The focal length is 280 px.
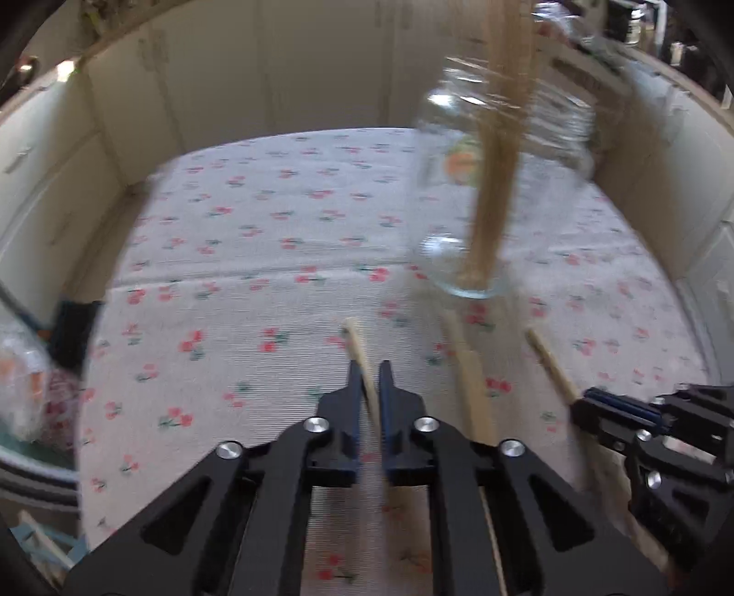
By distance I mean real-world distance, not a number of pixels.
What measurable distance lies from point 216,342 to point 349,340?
0.072m

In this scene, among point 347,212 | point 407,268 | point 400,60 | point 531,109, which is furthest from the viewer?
point 400,60

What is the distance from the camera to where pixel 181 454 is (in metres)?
0.100

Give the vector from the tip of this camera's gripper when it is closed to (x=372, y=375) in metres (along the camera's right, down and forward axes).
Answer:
(0.004, 0.002, 0.002)

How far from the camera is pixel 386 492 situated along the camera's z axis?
0.101 metres

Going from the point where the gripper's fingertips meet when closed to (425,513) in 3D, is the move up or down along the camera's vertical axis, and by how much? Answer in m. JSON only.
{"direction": "down", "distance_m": 0.059}

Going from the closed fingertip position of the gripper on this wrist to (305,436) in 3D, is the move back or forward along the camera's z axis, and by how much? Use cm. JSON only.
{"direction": "back", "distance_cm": 5.6}

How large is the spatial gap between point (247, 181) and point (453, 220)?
6.77 inches

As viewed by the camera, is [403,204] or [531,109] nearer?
[531,109]

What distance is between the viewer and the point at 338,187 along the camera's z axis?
21.3 cm

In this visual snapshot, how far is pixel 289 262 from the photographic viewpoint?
16.8cm

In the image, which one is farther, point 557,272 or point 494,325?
point 557,272

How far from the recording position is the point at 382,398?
103 millimetres

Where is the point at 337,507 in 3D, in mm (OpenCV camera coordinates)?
(-12, 89, 96)

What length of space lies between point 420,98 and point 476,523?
96.9cm

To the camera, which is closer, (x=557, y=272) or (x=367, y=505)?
(x=367, y=505)

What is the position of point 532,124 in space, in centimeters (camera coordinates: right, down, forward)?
(6.4, -6.7, 7.9)

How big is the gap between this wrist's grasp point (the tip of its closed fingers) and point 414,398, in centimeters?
3.6

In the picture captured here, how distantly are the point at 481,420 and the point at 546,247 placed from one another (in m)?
0.151

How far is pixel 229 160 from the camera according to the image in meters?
0.237

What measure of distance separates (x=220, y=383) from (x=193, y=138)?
104.7 centimetres

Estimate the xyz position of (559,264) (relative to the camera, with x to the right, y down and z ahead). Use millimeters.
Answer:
(150, -26, 180)

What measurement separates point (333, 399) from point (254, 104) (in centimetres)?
96.3

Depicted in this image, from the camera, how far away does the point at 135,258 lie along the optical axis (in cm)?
16.3

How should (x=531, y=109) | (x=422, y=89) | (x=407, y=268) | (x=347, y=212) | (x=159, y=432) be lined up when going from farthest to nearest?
(x=422, y=89) > (x=347, y=212) > (x=407, y=268) > (x=159, y=432) > (x=531, y=109)

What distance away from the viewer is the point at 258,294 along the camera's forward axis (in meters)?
0.154

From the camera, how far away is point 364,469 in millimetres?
107
